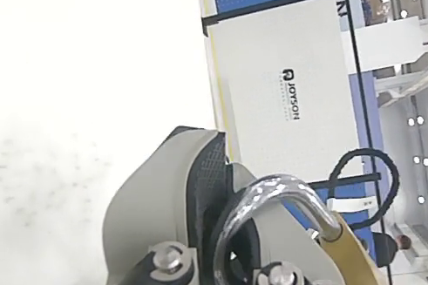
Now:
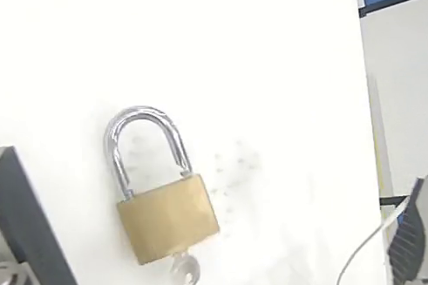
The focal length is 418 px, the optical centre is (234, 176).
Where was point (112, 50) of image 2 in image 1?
out of view
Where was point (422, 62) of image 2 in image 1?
[268, 69]
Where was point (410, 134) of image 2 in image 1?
[261, 134]
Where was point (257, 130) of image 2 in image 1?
[111, 134]
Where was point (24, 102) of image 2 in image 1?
out of view
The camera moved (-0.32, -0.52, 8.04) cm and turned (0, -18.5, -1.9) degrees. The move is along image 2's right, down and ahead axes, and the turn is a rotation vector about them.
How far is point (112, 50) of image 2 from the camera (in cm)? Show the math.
Same point in image 1: out of view, so can't triangulate
Depth by eye ~ 21.8 cm
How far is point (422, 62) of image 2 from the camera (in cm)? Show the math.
Same point in image 1: (268, 69)
Lens distortion: small
With the camera's turn undone = (268, 69) rotated by (0, 18.5, 1.9) degrees = (417, 64)
Disparity in x = 417 - 422 = -5 px, too small to triangulate
Depth by eye ~ 321.5 cm
